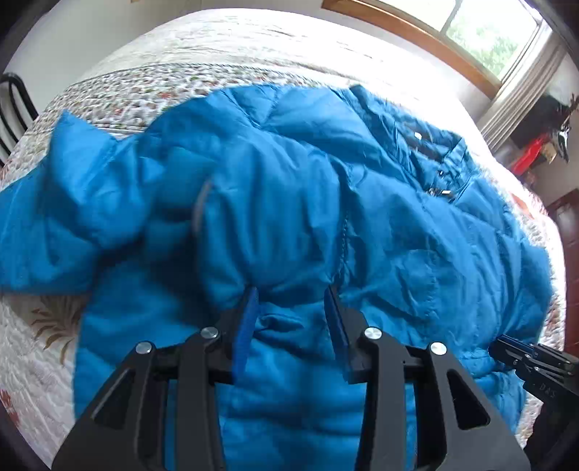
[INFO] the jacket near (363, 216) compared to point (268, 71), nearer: The jacket near (363, 216)
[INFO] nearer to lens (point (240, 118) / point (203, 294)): Point (203, 294)
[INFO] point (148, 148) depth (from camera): 5.2 inches
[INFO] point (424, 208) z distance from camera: 6.0 inches
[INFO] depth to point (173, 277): 4.4 inches
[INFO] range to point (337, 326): 3.3 inches
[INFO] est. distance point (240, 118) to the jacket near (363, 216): 4.6 inches
